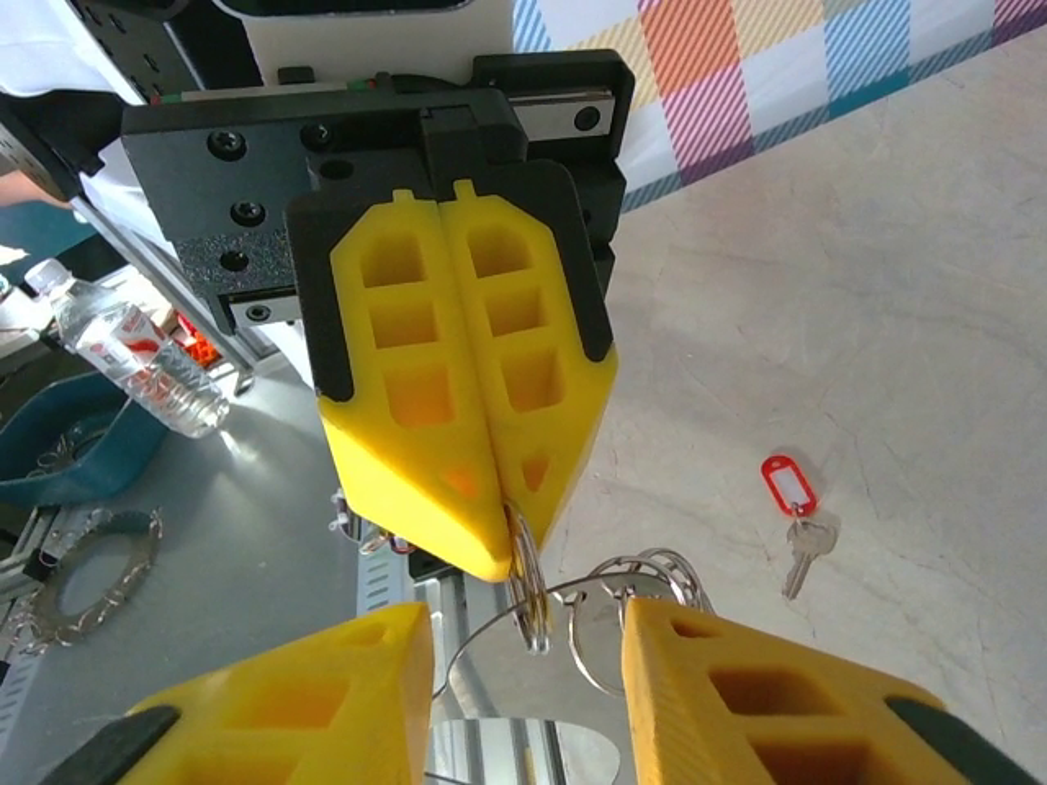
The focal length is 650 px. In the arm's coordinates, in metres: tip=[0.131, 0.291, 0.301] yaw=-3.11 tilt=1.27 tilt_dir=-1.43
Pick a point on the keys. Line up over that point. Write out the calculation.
Keys: at (792, 511)
Spot straight below the gripper: (541, 655)
Gap right in the image: about 0.074 m
Gap up in the image: about 0.191 m
Image right, in the arm's axes = (cos(yaw), sin(yaw)) = (cos(-3.11), sin(-3.11)) = (-1.000, -0.032)
Image up, in the arm's axes = (-sin(yaw), cos(yaw)) = (0.032, -1.000)
Move = gap right * image right + gap up * image up = 0.074 * (-1.000, -0.032) + 0.191 * (0.032, -1.000) = (-0.068, -0.193) m
New position = tip + move = (0.131, 0.291) + (-0.068, -0.193) = (0.063, 0.098) m
Distance to move = sqrt((-0.068)^2 + (-0.193)^2) = 0.205 m
Lined up before moving (within 0.02 m)? 0.205 >= 0.02, so no
